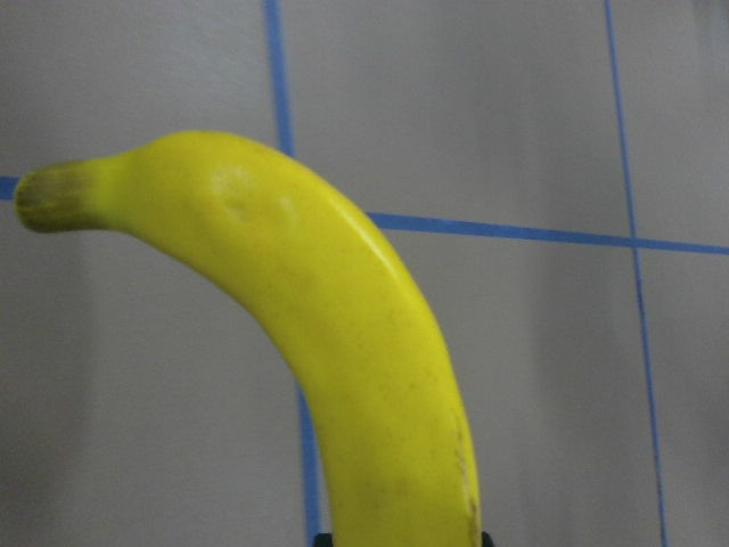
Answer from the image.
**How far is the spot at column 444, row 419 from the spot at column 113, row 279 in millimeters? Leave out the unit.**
190

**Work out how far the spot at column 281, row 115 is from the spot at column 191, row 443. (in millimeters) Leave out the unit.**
185

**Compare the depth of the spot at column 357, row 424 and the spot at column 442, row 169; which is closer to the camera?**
spot at column 357, row 424

